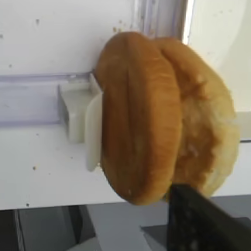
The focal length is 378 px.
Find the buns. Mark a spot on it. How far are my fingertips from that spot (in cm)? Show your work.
Where the fingertips would meet: at (83, 212), depth: about 12.1 cm
Buns: at (165, 117), depth: about 15.4 cm
Forward = object depth - fingertip depth = 15.4 - 12.1 = 3.3 cm
Right of the fingertips: about 3.4 cm
Down from the fingertips: about -3.1 cm
Straight-line distance = sqrt(forward^2 + right^2 + down^2) = sqrt(3.3^2 + 3.4^2 + (-3.1)^2) = 5.7 cm
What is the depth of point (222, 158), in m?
0.170
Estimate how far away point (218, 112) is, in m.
0.166
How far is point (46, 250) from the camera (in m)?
0.667
